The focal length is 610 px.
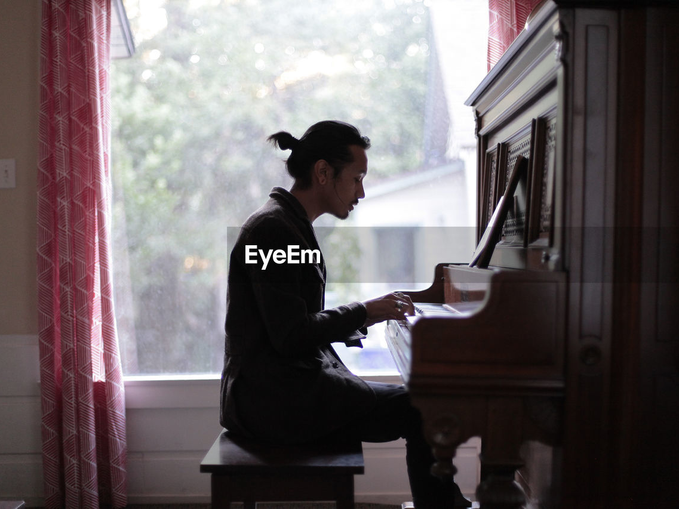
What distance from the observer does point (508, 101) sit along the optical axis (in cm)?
173

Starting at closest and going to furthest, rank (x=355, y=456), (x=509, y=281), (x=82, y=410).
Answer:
(x=509, y=281)
(x=355, y=456)
(x=82, y=410)

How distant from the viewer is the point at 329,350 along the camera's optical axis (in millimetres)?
1816

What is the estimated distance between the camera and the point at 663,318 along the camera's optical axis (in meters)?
1.23

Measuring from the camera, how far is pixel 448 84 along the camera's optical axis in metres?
2.56

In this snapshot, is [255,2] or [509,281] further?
[255,2]

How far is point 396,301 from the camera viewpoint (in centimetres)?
168

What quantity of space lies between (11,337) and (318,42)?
68.5 inches

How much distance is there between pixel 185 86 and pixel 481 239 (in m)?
1.48

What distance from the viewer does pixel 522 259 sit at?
150 centimetres

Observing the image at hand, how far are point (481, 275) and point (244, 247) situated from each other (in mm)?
607

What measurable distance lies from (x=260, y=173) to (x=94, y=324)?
0.90 metres

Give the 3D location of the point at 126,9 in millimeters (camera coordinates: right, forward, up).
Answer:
(-883, 2548, 1014)

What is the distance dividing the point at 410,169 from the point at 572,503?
161cm

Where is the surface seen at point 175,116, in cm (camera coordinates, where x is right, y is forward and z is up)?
(-69, 259, 58)

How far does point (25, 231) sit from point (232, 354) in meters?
1.35

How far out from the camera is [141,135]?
2591 millimetres

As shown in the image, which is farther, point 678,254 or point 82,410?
point 82,410

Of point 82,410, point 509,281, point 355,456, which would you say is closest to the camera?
point 509,281

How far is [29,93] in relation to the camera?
245cm

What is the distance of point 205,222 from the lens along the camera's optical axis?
8.56 ft

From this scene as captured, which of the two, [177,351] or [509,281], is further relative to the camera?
[177,351]

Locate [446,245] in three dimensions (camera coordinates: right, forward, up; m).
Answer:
(0.46, 2.61, 0.04)
